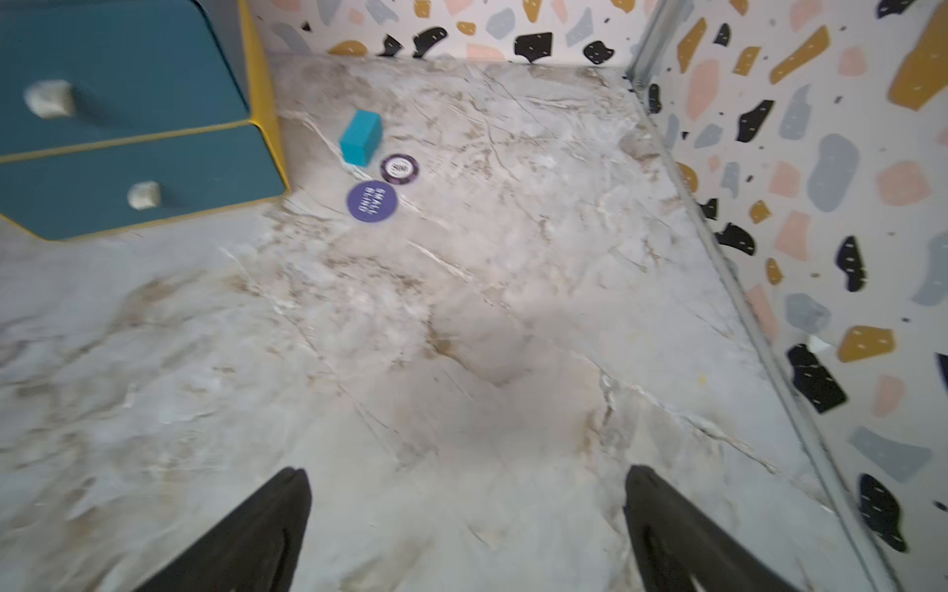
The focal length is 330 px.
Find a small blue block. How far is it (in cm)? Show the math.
Pixel: (360, 140)
Opposite edges: (348, 163), (374, 112)
Span in the image = √((374 − 348)² + (163 − 112)²) = 57 px
Real span ≈ 5.6 cm
Depth = focal length × real span / span in the image = 330 × 5.6 / 57 = 32.4 cm
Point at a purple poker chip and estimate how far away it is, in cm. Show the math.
Pixel: (373, 200)
Opposite edges: (347, 201), (397, 201)
Span in the image = 397 − 347 = 50 px
Real span ≈ 4.7 cm
Depth = focal length × real span / span in the image = 330 × 4.7 / 50 = 31.0 cm
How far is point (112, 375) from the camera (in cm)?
23.3
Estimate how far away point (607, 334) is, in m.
0.28
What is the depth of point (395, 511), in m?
0.21
